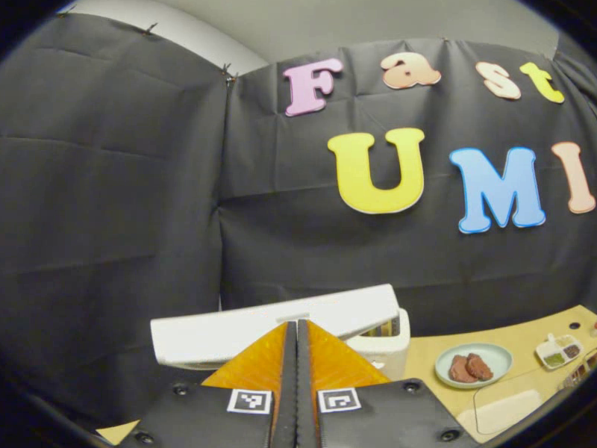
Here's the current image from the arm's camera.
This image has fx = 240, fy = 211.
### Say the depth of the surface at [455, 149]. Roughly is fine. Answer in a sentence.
In camera coordinates, the surface at [455, 149] has a depth of 632 mm.

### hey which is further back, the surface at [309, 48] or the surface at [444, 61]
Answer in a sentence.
From the camera's viewpoint, the farther of the surface at [309, 48] and the surface at [444, 61] is the surface at [309, 48].

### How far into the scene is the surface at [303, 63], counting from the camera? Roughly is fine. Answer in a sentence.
Along the camera's viewing axis, the surface at [303, 63] is 939 mm out.

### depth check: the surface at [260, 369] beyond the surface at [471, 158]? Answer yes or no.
no

